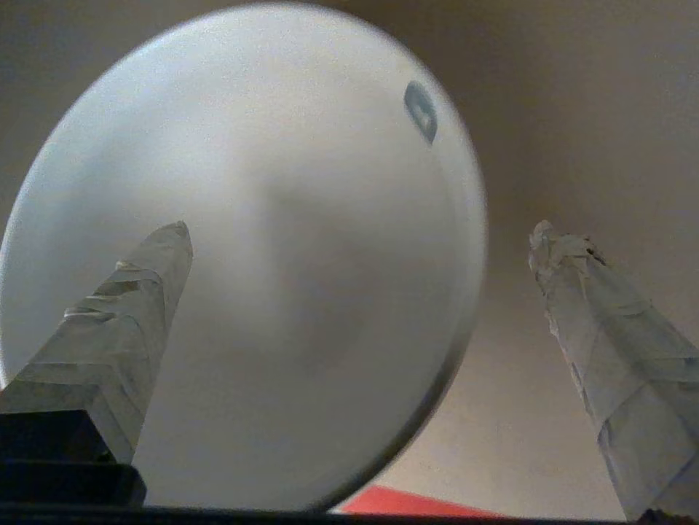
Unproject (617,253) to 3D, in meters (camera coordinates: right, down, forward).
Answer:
(0.073, -0.002, 0.130)

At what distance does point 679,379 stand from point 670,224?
6.4 centimetres

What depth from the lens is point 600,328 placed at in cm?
9.4

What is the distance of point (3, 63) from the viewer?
23.0 centimetres

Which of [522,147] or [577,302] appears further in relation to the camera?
[522,147]

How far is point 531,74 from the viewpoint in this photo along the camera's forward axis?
149mm

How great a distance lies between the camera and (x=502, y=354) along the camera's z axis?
0.13 meters

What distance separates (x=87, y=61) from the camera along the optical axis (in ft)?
0.70

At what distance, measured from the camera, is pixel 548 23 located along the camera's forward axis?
152mm

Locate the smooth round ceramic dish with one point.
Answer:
(297,240)

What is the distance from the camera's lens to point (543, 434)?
124mm

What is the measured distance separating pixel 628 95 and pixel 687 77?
0.050ft

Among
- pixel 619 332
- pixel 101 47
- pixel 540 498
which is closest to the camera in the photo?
pixel 619 332

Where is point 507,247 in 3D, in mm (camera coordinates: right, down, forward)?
(46, -4, 139)

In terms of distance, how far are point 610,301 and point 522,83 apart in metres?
0.08

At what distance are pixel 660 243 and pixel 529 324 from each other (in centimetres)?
4.0

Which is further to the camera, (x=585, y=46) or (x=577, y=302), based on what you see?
(x=585, y=46)

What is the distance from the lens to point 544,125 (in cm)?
14.4
